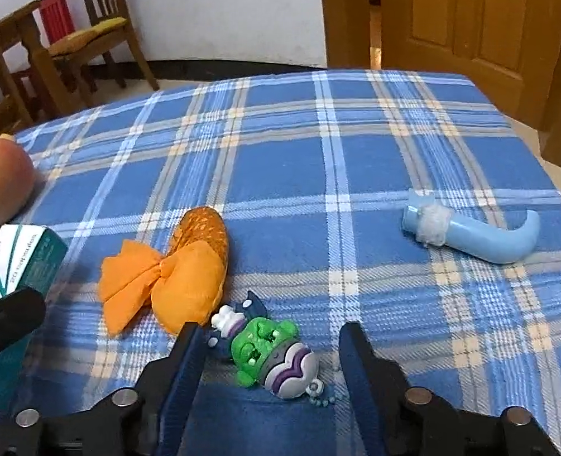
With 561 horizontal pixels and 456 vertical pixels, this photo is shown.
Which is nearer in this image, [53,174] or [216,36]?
[53,174]

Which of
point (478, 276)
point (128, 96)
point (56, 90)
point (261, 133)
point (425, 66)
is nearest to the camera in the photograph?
point (478, 276)

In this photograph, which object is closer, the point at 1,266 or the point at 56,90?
the point at 1,266

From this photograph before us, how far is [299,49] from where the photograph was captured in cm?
126.1

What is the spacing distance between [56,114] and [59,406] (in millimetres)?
1352

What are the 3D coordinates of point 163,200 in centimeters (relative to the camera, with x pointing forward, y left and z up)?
(19.5, 6.9, 1.7)

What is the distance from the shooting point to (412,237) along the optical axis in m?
0.156

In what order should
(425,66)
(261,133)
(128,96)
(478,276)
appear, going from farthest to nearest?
1. (128,96)
2. (425,66)
3. (261,133)
4. (478,276)

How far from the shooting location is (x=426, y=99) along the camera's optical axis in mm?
243

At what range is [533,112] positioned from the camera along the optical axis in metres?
1.054

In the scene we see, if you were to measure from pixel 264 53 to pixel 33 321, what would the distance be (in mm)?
1470

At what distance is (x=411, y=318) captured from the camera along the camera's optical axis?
129 mm

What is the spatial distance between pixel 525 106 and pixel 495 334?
1421 mm

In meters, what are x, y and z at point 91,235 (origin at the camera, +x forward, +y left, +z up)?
(0.183, 0.112, -0.004)

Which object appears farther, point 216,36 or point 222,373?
point 216,36

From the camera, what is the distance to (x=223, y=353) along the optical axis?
0.123 metres

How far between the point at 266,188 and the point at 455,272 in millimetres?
108

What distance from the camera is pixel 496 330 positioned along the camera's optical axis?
11.8 centimetres

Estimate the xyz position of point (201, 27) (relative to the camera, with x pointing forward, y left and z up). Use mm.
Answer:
(1375, 361, 935)

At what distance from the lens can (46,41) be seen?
63.72 inches

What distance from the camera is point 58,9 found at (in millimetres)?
1443

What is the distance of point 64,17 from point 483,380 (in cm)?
238.6

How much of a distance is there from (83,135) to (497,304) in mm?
332
